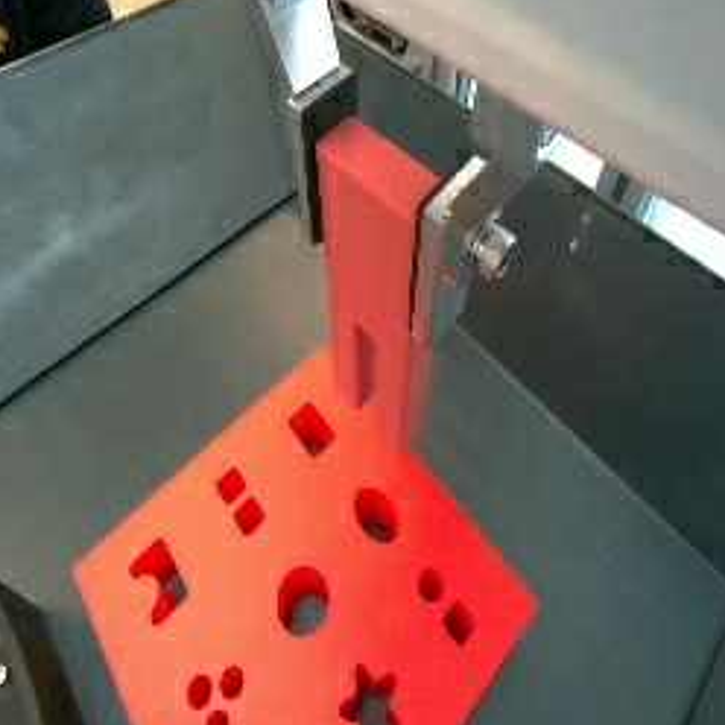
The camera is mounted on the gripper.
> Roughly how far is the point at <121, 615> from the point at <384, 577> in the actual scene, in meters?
0.177 m
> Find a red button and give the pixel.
No red button in view
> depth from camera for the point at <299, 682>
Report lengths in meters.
0.283 m
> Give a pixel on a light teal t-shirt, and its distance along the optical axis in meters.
No light teal t-shirt in view
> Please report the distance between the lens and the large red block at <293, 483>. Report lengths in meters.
0.345 m
